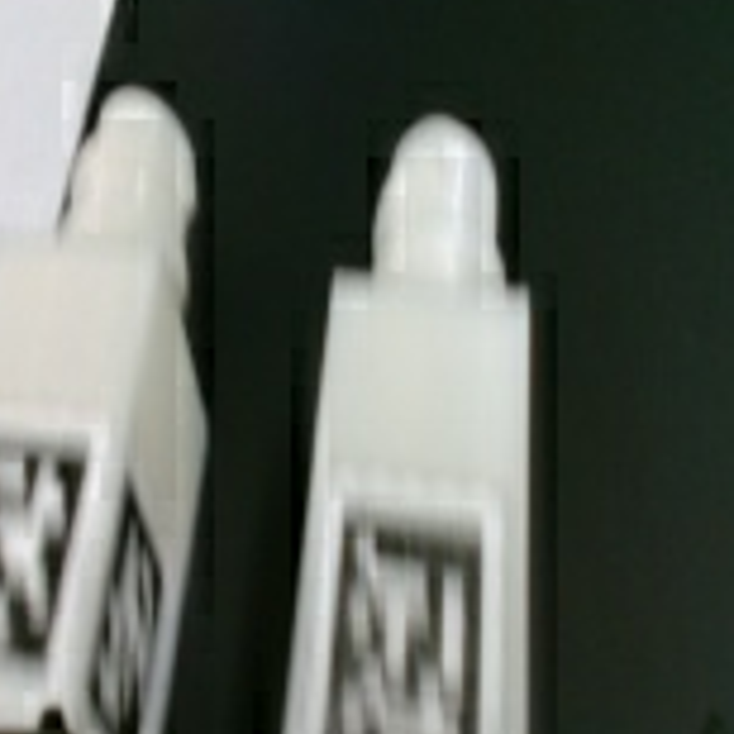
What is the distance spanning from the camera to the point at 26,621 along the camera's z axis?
0.104 m

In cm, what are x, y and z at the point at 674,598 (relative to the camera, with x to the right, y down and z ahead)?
(5.2, 2.2, 13.0)

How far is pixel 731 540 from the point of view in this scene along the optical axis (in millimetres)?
132

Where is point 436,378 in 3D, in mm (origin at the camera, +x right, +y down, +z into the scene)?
(10, 1, 111)

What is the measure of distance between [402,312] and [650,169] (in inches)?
2.89

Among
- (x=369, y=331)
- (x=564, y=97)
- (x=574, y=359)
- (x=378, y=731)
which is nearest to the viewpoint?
(x=378, y=731)

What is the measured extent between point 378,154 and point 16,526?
0.298ft

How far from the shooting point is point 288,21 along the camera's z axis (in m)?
0.188

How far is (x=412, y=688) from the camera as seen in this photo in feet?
0.315

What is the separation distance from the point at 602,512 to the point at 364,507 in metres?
0.052

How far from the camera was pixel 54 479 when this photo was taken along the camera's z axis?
0.111m

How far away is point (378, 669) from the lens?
3.84 inches

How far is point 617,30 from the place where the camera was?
176mm

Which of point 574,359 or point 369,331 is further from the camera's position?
point 574,359

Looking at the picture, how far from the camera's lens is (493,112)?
0.171m

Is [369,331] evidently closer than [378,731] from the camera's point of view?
No

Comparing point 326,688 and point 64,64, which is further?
point 64,64

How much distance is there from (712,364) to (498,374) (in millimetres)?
57

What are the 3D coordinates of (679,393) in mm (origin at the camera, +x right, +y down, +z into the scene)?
(58, 3, 143)

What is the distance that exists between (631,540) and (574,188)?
1.87 inches

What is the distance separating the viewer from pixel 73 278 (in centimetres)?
12.4

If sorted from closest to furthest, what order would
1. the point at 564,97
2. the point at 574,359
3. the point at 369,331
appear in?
the point at 369,331 < the point at 574,359 < the point at 564,97
